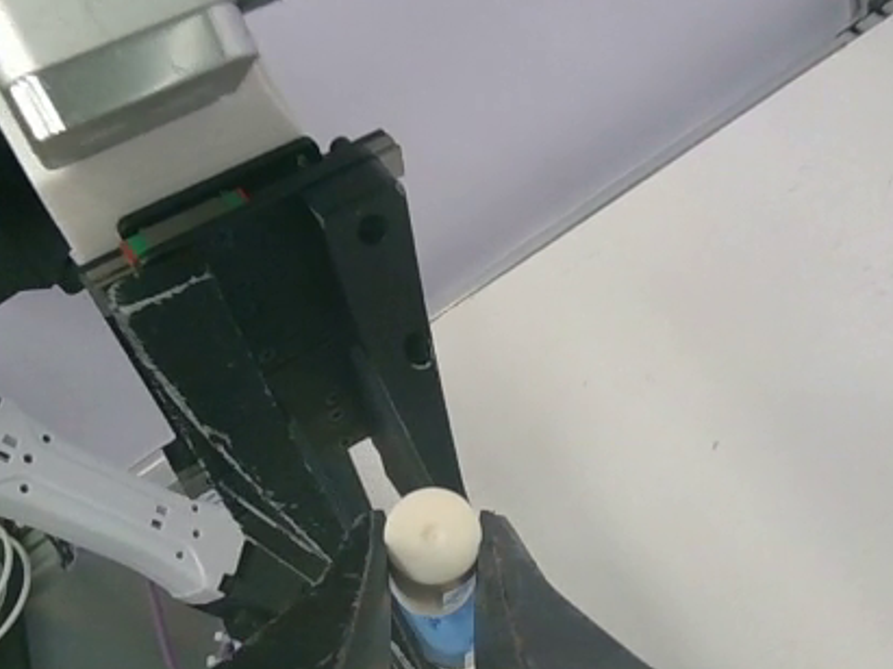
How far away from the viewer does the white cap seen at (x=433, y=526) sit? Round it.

0.13m

